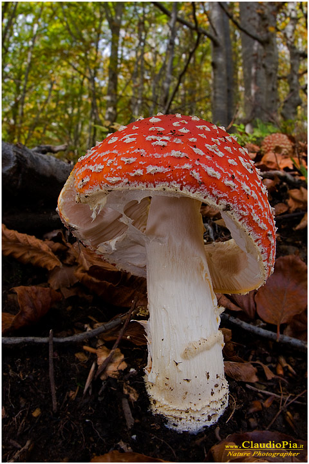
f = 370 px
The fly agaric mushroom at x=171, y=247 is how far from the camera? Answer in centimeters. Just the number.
22.1
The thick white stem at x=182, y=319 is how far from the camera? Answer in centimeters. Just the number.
21.0
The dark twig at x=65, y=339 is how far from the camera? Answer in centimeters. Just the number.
24.7
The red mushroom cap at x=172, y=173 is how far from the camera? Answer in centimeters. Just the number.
17.1
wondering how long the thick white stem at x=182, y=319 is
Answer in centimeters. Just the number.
13.5
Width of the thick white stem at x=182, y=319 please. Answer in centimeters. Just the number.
4.0
